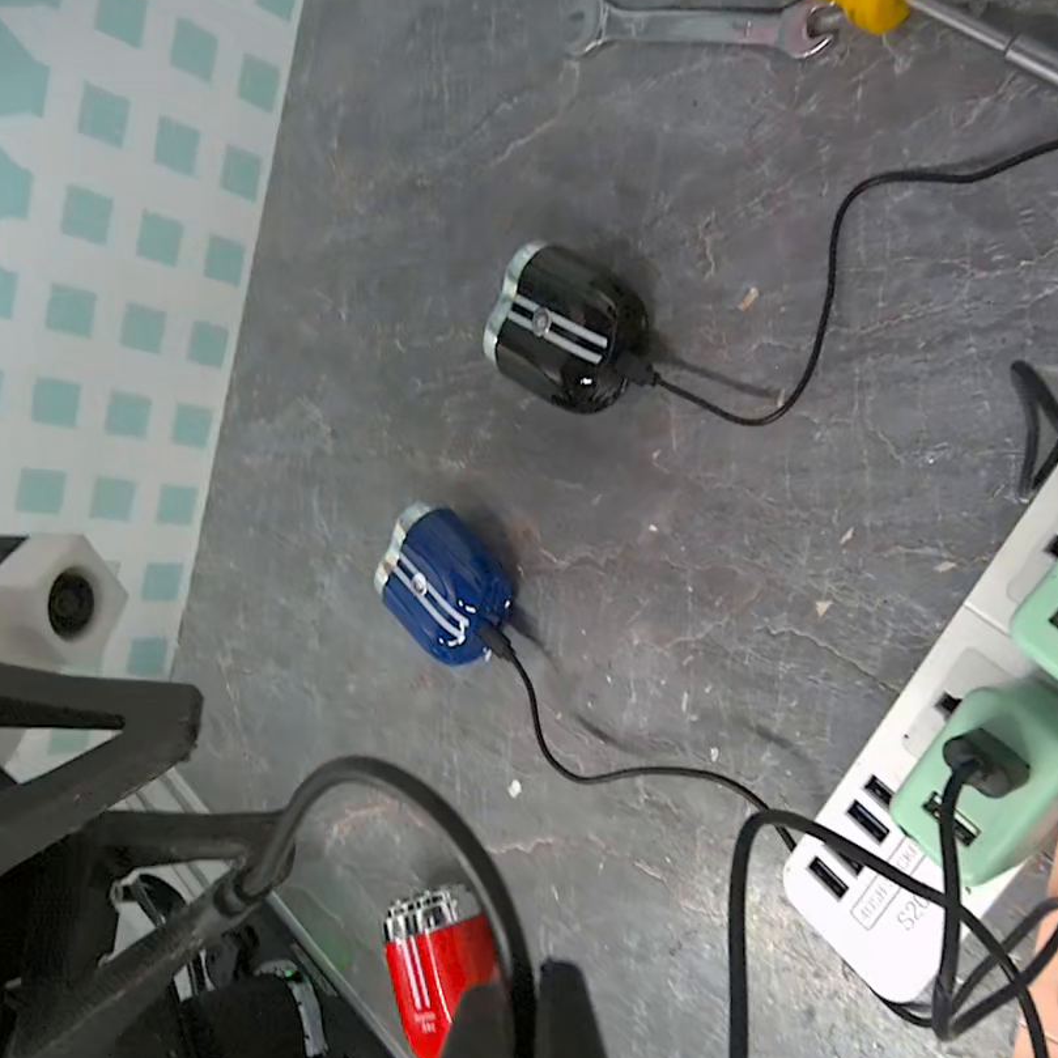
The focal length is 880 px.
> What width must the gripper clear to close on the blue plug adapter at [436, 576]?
It's about 0.054 metres across.
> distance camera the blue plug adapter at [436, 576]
About 0.405 metres from the camera.
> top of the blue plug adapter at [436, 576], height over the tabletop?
It reaches 0.035 metres.
